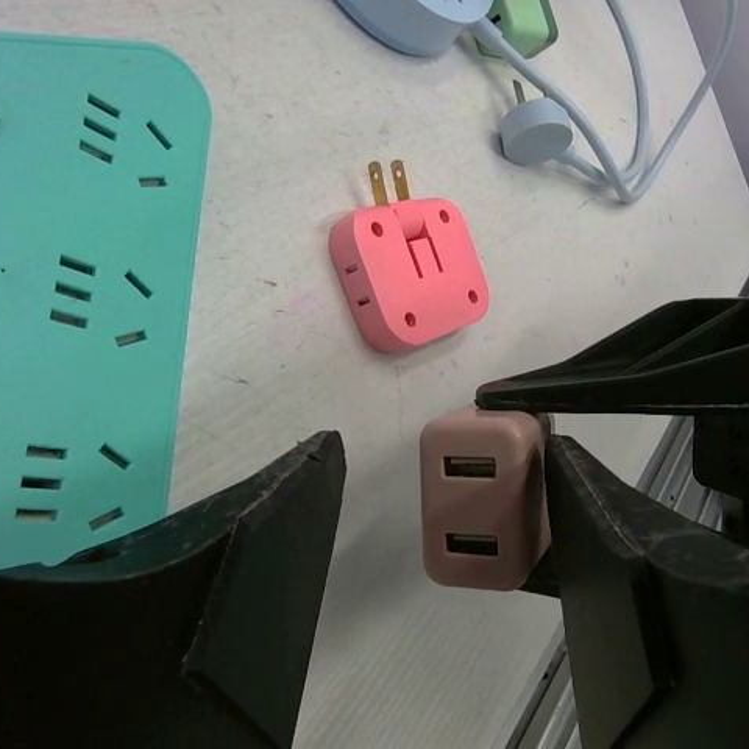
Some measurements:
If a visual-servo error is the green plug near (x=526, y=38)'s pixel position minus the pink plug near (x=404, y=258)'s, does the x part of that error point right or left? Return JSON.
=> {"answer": "right"}
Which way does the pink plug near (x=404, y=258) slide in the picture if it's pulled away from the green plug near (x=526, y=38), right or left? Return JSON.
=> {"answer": "left"}
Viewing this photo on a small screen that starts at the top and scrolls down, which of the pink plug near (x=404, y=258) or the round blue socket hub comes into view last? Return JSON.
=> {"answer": "the pink plug"}
